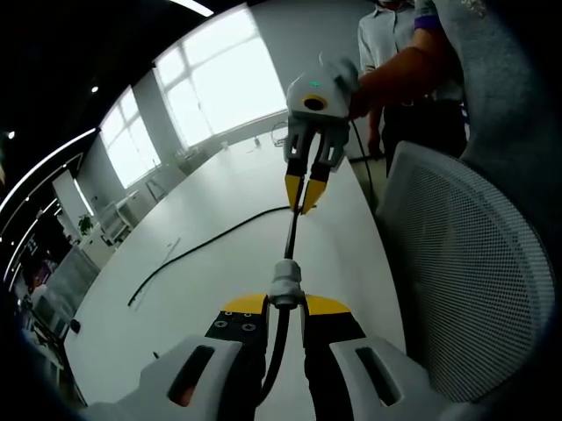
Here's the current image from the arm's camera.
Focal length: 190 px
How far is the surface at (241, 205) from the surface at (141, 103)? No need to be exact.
374 cm
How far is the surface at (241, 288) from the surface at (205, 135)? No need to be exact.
294 cm
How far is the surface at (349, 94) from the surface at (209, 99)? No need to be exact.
286 cm
